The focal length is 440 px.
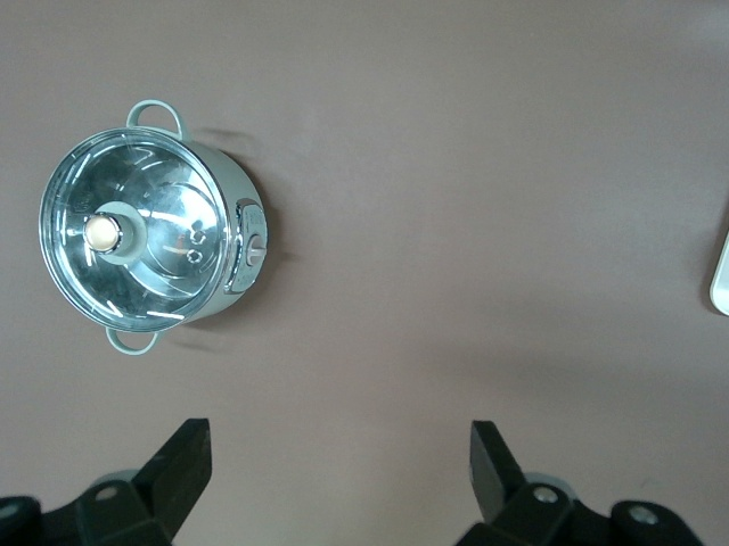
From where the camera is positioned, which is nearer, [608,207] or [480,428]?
[480,428]

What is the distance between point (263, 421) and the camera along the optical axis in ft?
2.211

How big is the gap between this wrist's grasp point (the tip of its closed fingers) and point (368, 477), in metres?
0.553

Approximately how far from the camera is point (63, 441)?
0.722m

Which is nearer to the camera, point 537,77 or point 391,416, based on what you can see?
point 537,77

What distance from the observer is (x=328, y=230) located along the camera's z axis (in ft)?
2.060

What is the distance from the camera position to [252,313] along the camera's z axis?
65.6 cm

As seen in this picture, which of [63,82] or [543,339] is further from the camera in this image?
[63,82]

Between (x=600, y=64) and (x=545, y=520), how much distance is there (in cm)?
62.5

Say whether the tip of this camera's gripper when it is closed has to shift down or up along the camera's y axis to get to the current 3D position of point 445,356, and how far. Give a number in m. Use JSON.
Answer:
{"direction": "down", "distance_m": 0.050}

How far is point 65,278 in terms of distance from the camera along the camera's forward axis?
21.16 inches

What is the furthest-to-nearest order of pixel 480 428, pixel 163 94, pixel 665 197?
pixel 163 94, pixel 665 197, pixel 480 428

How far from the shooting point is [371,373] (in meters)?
0.644

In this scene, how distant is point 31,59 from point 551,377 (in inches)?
35.01

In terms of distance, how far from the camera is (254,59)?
0.614m

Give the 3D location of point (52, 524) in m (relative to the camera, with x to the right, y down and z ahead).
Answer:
(-0.074, 0.058, 0.103)

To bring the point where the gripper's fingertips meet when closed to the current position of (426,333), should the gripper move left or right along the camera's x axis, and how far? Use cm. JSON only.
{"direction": "right", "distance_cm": 9.3}

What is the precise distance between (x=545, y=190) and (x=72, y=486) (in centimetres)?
87.6

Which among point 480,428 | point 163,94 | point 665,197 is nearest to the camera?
point 480,428

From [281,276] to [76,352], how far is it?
14.36 inches

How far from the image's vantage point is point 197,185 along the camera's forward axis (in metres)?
0.588

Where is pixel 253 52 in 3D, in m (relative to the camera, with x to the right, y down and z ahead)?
(-0.160, -0.315, 0.613)

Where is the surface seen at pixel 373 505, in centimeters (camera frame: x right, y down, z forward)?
(0.7, 34.7, 66.8)

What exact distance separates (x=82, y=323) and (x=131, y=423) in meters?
0.178

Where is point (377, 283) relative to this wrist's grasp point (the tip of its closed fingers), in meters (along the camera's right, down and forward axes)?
(0.024, -0.054, 0.464)

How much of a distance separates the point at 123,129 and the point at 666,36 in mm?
669

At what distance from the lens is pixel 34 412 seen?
722mm
